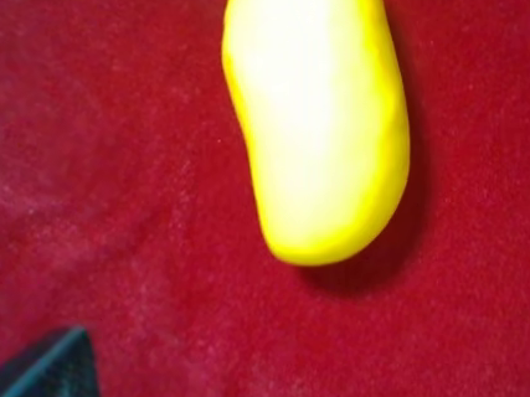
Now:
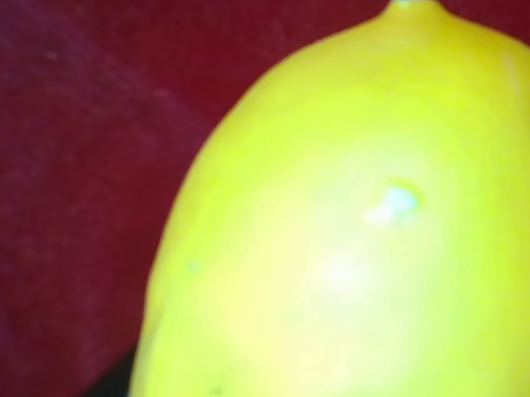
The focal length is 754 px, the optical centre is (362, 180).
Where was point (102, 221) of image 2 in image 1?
[160, 51]
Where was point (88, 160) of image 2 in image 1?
[153, 19]
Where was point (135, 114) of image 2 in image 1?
out of view
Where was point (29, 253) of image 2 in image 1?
[120, 69]
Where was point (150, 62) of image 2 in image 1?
out of view
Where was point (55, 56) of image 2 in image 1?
out of view
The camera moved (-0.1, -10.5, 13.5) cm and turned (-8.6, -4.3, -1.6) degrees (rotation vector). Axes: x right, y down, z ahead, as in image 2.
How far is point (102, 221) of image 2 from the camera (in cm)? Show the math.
In image 1: (160, 51)
Lens distortion: small
Without the rotation = (160, 51) rotated by (8.6, 4.3, 1.6) degrees = (218, -71)
Disparity in y = -71 - 221 = -292 px
Pixels from centre = -71 - 180 = -251 px
Depth = (focal length * move down - pixels from centre * move ahead) / disparity = (754 * (-10.5) - (-251) * 13.5) / (-292) = (-7917 - (-3388.5)) / (-292) = -4528.5 / (-292) = 15.5 cm
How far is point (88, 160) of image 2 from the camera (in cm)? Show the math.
In image 1: (153, 19)
Lens distortion: small
Without the rotation = (153, 19) rotated by (8.6, 4.3, 1.6) degrees = (211, -105)
Disparity in y = -105 - 160 = -265 px
Pixels from centre = -105 - 180 = -285 px
Depth = (focal length * move down - pixels from centre * move ahead) / disparity = (754 * (-10.5) - (-285) * 13.5) / (-265) = (-7917 - (-3847.5)) / (-265) = -4069.5 / (-265) = 15.4 cm
